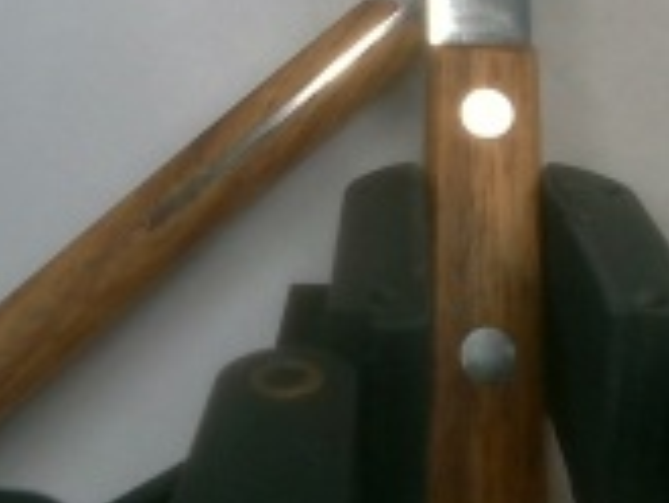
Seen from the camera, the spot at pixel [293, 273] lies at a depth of 0.116 meters.
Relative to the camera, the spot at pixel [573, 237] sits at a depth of 0.079 meters.
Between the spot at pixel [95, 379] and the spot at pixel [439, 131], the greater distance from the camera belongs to the spot at pixel [95, 379].
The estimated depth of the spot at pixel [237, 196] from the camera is 0.107 meters.
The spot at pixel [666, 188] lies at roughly 0.112 meters from the camera.
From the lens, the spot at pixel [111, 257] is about 0.105 meters away.
